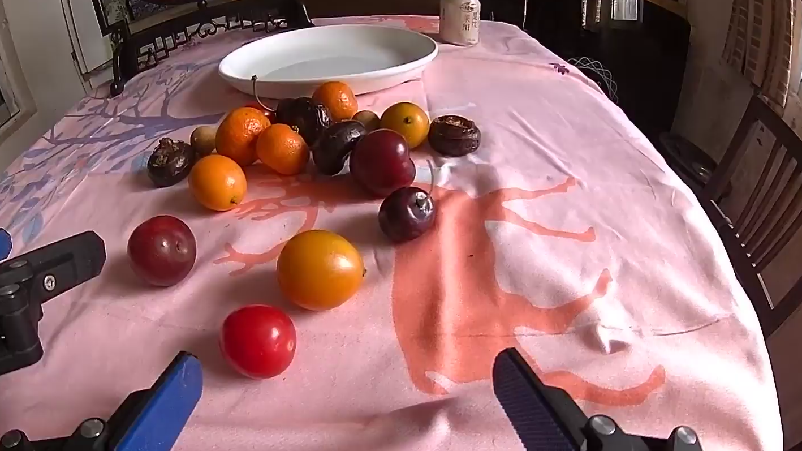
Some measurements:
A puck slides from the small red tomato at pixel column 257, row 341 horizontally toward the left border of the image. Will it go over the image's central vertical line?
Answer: No.
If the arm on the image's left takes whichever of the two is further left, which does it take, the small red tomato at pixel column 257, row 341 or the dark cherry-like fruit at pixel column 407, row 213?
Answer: The small red tomato.
